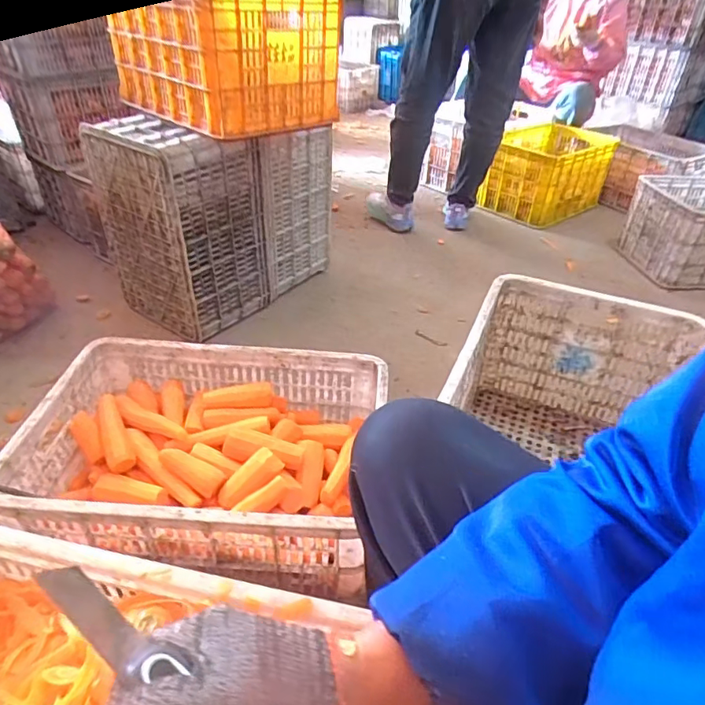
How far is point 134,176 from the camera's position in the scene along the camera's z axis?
1.30m

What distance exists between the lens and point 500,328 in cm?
117.2

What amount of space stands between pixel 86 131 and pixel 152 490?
102.7 cm

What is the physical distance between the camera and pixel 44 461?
804 millimetres

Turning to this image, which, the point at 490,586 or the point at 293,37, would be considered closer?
the point at 490,586

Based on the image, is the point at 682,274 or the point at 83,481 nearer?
the point at 83,481

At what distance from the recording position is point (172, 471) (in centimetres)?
78.6

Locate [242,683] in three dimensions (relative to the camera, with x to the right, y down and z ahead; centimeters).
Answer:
(-5.4, 16.2, 25.4)

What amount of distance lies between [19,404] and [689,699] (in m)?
1.39

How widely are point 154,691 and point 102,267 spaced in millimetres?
1850

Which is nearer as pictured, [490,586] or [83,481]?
[490,586]

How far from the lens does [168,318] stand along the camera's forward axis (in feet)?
4.88

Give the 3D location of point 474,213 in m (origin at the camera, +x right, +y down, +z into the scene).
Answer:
(0.526, -0.601, 2.250)

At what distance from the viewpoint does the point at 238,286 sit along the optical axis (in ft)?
4.92

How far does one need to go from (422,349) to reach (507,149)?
130.7 cm

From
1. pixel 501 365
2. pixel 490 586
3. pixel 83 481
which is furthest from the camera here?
pixel 501 365

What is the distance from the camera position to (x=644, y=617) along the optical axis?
247 millimetres

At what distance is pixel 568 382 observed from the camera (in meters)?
1.17

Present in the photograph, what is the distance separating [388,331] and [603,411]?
0.59 m

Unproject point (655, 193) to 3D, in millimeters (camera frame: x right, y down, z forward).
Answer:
(1061, -559, 1824)

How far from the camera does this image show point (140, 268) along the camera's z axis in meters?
1.45

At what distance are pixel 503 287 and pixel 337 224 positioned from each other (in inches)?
49.05

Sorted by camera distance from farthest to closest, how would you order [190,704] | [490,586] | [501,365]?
[501,365], [490,586], [190,704]
